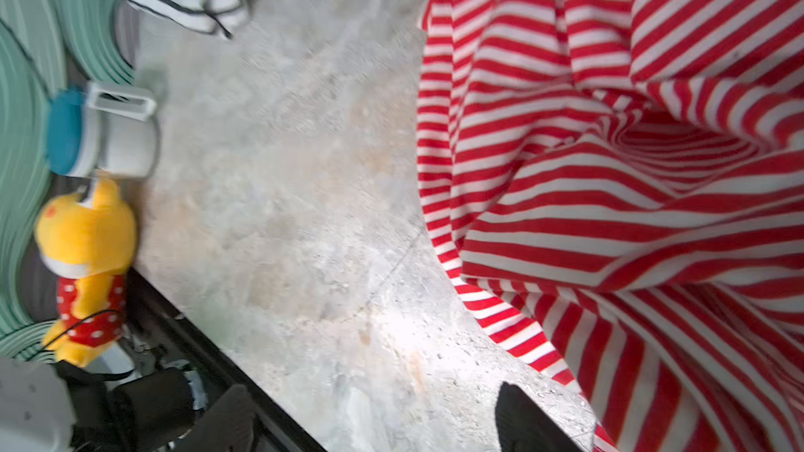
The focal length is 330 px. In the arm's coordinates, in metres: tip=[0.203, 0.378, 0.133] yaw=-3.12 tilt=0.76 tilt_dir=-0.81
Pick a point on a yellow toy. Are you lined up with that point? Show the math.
Yellow toy: pixel (86, 229)
Where the gripper would land, going straight down: (476, 317)
Gap right in the image ≈ -0.392 m
Gap up in the image ≈ 0.055 m
Image right, in the arm's axes = (cos(yaw), sin(yaw)) = (cos(-3.12), sin(-3.12)) = (-1.000, -0.022)
Image up, in the arm's axes = (-sin(yaw), cos(yaw)) = (0.022, -1.000)
Move = gap right × image right + gap up × image up = -0.392 × (-1.000, -0.022) + 0.055 × (0.022, -1.000) = (0.393, -0.046) m
Goal = tip + move = (0.203, 0.378) + (0.393, -0.046) = (0.596, 0.332) m
Length of the move = √(0.393² + (-0.046)²) = 0.396 m
Lined up (within 0.02 m)? 0.396 ≥ 0.02, so no
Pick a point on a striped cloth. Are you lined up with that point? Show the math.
Striped cloth: pixel (621, 120)
Where the gripper would land, going straight down: (476, 317)
Gap right in the image ≈ 0.070 m
Gap up in the image ≈ 0.091 m
Image right, in the arm's axes = (cos(yaw), sin(yaw)) = (cos(-3.12), sin(-3.12)) = (-1.000, -0.022)
Image up, in the arm's axes = (-sin(yaw), cos(yaw)) = (0.022, -1.000)
Move = gap right × image right + gap up × image up = 0.070 × (-1.000, -0.022) + 0.091 × (0.022, -1.000) = (-0.068, -0.093) m
Goal = tip + move = (0.203, 0.378) + (-0.068, -0.093) = (0.135, 0.285) m
Length of the move = √((-0.068)² + (-0.093)²) = 0.115 m
Lined up (within 0.02 m)? 0.115 ≥ 0.02, so no
